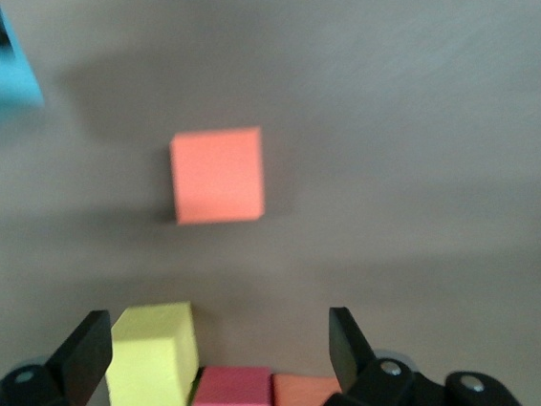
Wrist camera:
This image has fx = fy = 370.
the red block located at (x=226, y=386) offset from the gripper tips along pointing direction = 13 cm
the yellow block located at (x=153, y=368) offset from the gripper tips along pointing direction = 11 cm
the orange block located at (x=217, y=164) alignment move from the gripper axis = 1 cm left and 6 cm up
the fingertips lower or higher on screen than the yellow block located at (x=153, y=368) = higher
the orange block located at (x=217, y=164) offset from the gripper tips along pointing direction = 10 cm
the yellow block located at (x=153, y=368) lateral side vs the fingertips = left
